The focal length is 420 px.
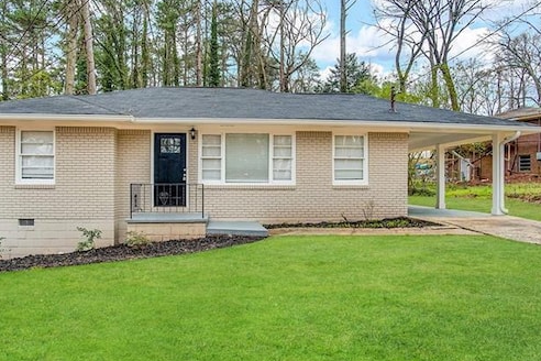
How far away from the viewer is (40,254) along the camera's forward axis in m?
8.88

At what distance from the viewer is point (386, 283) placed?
17.9ft

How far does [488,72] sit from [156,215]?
26.9 metres

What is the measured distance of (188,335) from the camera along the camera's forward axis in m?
3.81

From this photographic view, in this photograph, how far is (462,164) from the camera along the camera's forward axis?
30.7m

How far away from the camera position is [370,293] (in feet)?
16.5

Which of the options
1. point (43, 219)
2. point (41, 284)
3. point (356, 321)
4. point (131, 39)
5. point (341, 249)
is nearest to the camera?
point (356, 321)

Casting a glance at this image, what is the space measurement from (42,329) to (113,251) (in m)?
4.51

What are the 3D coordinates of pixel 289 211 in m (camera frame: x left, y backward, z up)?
(-0.49, -11.06, -0.82)

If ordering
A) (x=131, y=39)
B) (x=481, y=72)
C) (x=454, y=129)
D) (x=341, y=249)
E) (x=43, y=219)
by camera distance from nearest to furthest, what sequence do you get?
1. (x=341, y=249)
2. (x=43, y=219)
3. (x=454, y=129)
4. (x=131, y=39)
5. (x=481, y=72)

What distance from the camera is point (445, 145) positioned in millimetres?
15330

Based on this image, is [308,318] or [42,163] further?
[42,163]

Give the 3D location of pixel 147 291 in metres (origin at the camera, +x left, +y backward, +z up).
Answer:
(1.54, -5.21, -1.38)

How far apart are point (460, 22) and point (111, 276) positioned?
2840 cm

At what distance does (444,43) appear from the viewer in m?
28.2

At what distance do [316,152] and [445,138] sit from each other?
17.1 ft

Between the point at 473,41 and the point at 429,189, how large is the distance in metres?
11.3

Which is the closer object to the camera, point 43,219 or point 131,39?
point 43,219

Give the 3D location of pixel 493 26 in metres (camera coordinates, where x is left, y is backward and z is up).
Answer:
(-13.55, -26.80, 9.36)

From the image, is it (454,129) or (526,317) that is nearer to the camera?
(526,317)

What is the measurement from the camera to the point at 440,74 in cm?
2673

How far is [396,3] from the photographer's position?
27.8m

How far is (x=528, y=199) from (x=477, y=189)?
531 cm
